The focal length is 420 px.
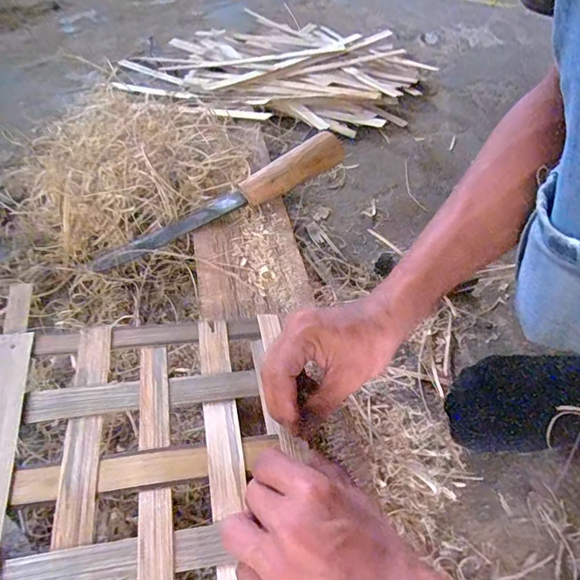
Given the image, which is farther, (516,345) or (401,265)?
(516,345)

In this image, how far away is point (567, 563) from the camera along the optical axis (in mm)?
321

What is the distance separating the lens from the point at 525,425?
0.376m

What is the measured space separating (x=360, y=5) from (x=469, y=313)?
1.107 meters

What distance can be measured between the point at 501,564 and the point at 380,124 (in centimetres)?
62.1

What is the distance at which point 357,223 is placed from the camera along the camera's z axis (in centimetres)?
56.1

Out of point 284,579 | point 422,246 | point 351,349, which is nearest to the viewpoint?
point 284,579

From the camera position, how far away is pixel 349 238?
0.535 metres

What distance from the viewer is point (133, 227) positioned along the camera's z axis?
488 millimetres

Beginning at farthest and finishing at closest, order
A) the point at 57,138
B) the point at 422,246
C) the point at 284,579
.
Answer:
the point at 57,138
the point at 422,246
the point at 284,579

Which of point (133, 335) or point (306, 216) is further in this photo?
point (306, 216)

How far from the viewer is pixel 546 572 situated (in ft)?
1.039

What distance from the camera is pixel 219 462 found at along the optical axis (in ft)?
0.970

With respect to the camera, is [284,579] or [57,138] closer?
[284,579]

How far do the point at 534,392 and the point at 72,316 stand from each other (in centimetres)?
44.8

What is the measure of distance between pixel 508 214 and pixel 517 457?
20.9 centimetres

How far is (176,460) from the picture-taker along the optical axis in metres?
0.295

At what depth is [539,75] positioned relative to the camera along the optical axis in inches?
33.97

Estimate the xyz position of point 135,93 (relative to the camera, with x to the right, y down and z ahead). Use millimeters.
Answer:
(-287, -364, 781)

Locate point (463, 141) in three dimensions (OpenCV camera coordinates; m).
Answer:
(0.288, -0.246, 0.698)

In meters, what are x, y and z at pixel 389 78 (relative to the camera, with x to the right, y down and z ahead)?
(0.183, -0.392, 0.779)

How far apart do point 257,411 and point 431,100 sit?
2.278 feet

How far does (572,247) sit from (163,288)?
38.5cm
